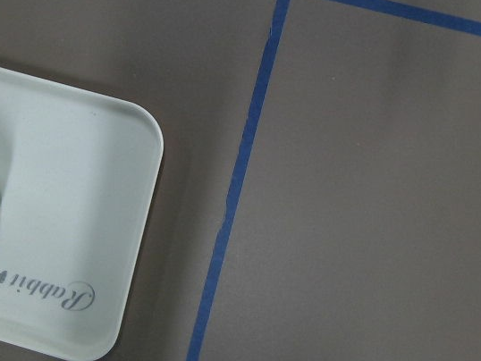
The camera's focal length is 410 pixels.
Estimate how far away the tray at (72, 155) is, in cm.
35.2
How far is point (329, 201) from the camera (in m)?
0.33
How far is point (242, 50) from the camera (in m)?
0.33
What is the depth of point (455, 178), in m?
0.33
